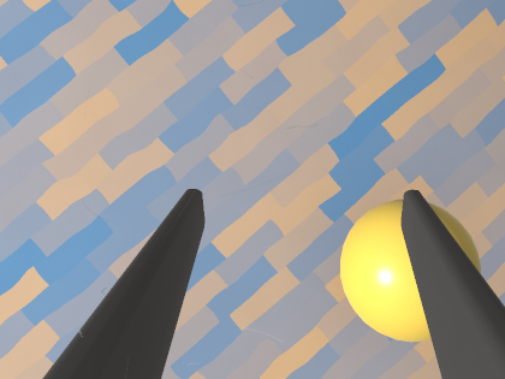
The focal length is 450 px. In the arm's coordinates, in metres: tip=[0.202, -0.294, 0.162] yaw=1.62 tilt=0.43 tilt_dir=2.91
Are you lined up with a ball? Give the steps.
Ball: pixel (388, 271)
Where the gripper would land: (279, 181)
Error right in the image ≈ 0.042 m
Error up in the image ≈ -0.034 m
Image right, in the arm's axes = (cos(yaw), sin(yaw)) = (cos(1.62), sin(1.62)) = (-0.049, 0.999)
Image up, in the arm's axes = (-sin(yaw), cos(yaw)) = (-0.999, -0.049)
Move = error right * image right + error up * image up = 0.042 * (-0.049, 0.999) + (-0.034) * (-0.999, -0.049) = (0.032, 0.044) m
New position = tip + move = (0.202, -0.294) + (0.032, 0.044) = (0.234, -0.250) m
Distance to move = sqrt(0.032^2 + 0.044^2) = 0.054 m
Lined up (within 0.02 m)? 0.054 >= 0.02, so no
